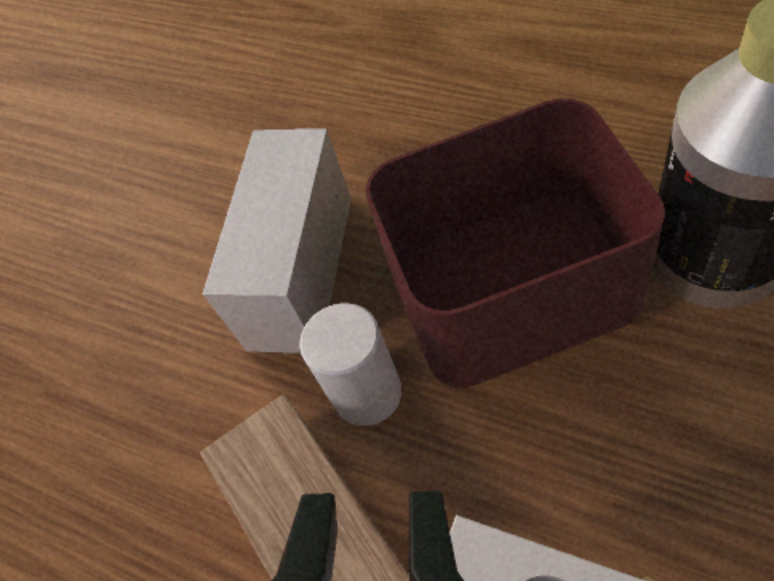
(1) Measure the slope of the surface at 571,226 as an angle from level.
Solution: 0 degrees
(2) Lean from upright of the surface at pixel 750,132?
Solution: 35 degrees
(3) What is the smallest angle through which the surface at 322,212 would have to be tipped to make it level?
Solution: 90 degrees
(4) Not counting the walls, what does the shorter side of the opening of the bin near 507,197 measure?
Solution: 8.2 centimeters
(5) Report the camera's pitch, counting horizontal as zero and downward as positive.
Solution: 56 degrees
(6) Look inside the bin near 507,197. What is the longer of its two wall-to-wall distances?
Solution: 10.4 centimeters
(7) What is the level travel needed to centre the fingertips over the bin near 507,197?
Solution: 15.1 centimeters
